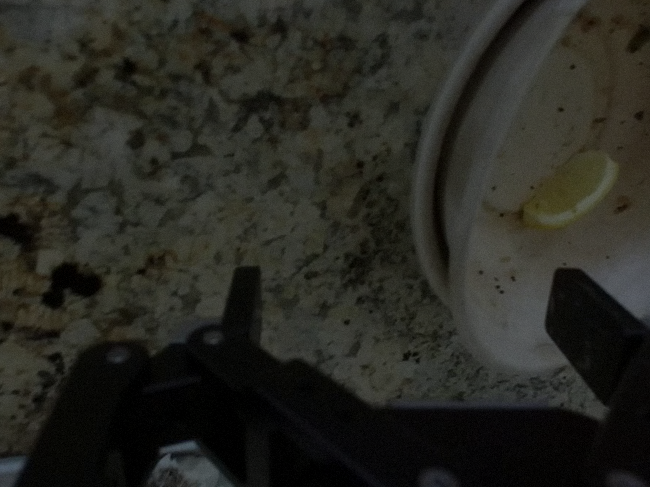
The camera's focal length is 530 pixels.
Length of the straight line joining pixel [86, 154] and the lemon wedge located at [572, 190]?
It's about 9.3 in.

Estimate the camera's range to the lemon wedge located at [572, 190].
Estimated at 11.1 in.

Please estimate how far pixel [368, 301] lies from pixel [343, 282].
approx 0.9 in

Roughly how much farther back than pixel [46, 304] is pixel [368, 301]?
The gap is 2.6 in.

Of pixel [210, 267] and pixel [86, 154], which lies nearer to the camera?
That's pixel [86, 154].

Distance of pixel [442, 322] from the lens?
Its depth is about 13.6 in.

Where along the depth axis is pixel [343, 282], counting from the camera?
Roughly 11.8 in.

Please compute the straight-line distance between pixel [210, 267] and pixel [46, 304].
About 3.1 in apart.

